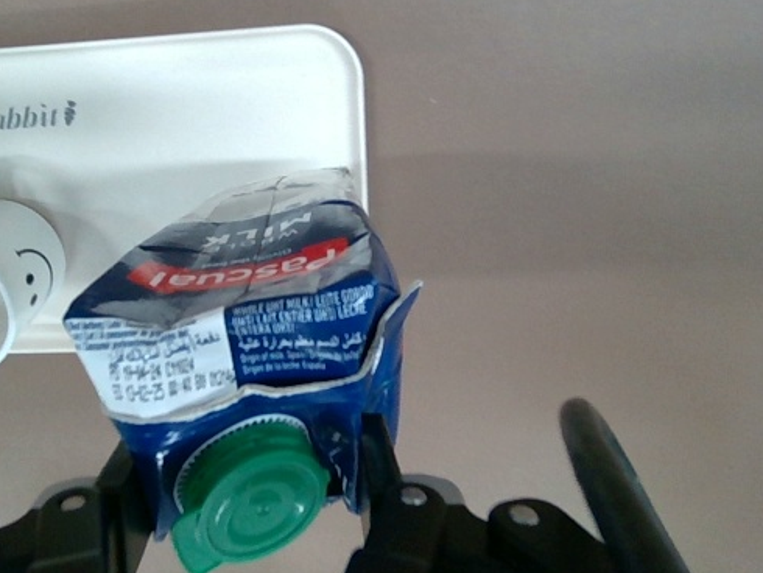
In image terms, the vertical direction the small dark-blue milk carton located at (248, 330) must move to reach the round green cap located at (253, 508) is down.
Answer: to be horizontally centred in the photo, the round green cap located at (253, 508) moves right.
To be horizontally centred in the photo, the small dark-blue milk carton located at (248, 330) would need to move right.
